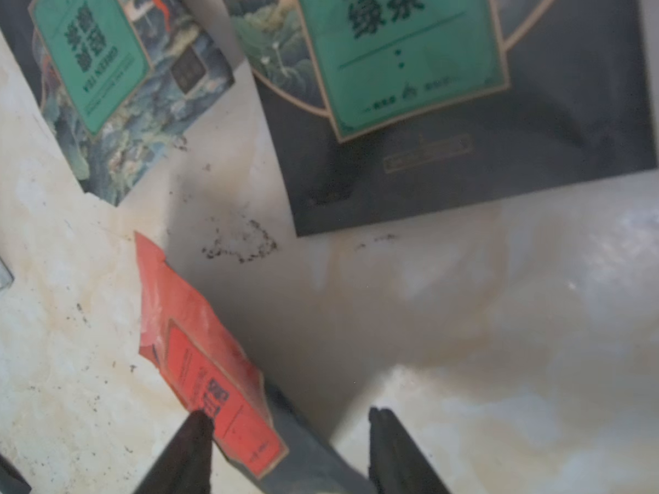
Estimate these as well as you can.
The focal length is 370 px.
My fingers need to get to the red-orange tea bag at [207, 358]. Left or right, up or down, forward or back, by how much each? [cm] 2.4 centimetres left; 0.8 centimetres up; 1.1 centimetres forward
